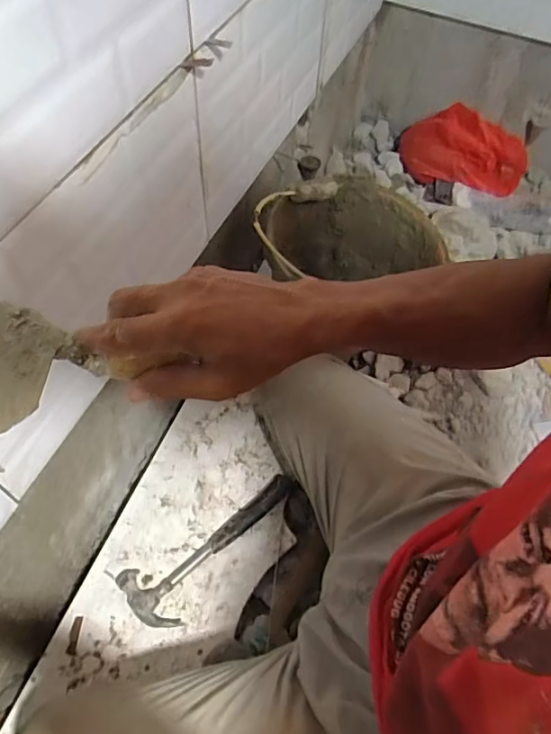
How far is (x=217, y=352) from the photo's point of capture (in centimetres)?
33.3

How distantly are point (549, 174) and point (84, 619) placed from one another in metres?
1.375

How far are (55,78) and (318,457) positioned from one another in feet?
1.554

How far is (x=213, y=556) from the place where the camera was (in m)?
0.748

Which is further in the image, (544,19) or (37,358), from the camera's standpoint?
(544,19)

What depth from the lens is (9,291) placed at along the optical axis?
416mm

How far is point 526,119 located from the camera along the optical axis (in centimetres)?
124.4

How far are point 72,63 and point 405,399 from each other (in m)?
0.710

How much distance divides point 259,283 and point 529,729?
0.896 feet

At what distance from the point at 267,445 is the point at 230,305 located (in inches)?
21.17

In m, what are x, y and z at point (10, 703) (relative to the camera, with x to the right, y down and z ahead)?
(-0.334, 0.425, 0.676)

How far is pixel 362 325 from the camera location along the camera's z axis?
368 mm

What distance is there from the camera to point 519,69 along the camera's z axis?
1.193 m

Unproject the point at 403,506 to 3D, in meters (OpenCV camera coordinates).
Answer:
(0.140, 0.152, 0.584)

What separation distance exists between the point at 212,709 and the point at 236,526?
0.893ft

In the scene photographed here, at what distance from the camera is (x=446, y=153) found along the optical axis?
4.156 ft

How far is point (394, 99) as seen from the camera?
53.86 inches

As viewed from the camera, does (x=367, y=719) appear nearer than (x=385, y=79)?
Yes

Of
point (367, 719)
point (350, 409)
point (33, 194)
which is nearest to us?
point (33, 194)

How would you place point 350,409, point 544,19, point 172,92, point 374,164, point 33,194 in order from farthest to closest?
point 374,164, point 544,19, point 350,409, point 172,92, point 33,194

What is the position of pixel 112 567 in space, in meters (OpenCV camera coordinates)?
(-0.221, 0.272, 0.729)

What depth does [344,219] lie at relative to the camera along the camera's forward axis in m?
0.914
